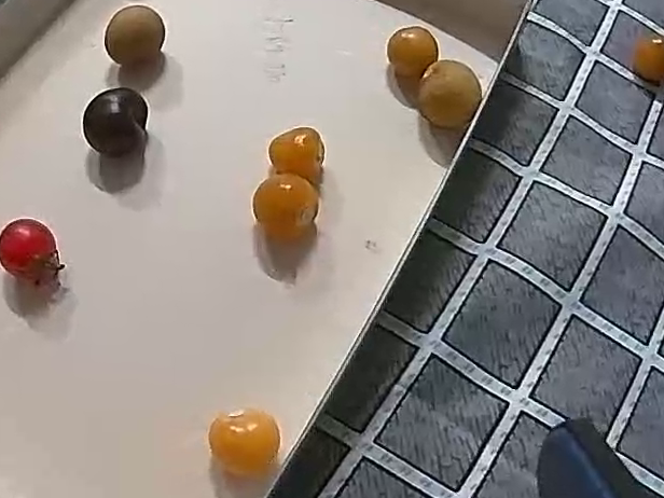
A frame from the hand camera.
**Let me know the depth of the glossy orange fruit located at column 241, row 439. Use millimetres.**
Around 200 millimetres.

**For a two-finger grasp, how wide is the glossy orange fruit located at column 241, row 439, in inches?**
roughly 0.9 inches

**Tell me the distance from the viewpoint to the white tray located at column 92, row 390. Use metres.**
Maybe 0.224 metres.

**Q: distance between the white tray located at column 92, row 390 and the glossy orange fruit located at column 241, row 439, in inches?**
It comes to 2.3 inches.

